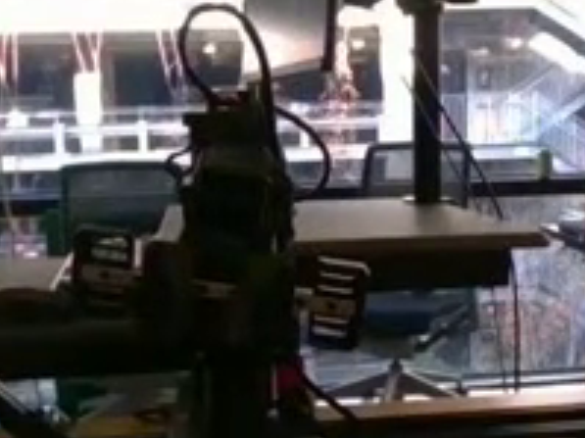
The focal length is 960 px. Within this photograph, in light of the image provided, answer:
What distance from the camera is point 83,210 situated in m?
3.245

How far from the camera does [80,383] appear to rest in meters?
1.022

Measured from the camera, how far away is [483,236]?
1088 mm

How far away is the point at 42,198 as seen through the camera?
342.9cm

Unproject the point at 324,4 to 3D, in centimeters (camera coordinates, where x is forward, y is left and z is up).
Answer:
(113.9, -4.0, 24.7)

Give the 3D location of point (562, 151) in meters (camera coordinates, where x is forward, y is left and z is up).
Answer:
(3.435, -0.984, 0.241)

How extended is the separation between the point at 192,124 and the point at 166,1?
2904 millimetres

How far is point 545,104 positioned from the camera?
3.428 meters

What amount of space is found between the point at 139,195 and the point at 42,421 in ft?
8.277

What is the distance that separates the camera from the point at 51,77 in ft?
11.246

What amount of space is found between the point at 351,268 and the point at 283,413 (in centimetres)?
22.2

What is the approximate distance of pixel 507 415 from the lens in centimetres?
81.4

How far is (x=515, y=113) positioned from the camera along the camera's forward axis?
3428 millimetres

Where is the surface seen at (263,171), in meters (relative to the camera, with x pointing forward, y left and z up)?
(0.607, 0.017, 0.028)

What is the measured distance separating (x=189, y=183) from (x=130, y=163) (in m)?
2.731

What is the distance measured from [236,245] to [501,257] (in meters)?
0.559

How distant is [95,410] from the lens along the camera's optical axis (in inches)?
36.17

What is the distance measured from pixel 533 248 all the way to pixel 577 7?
254.6cm
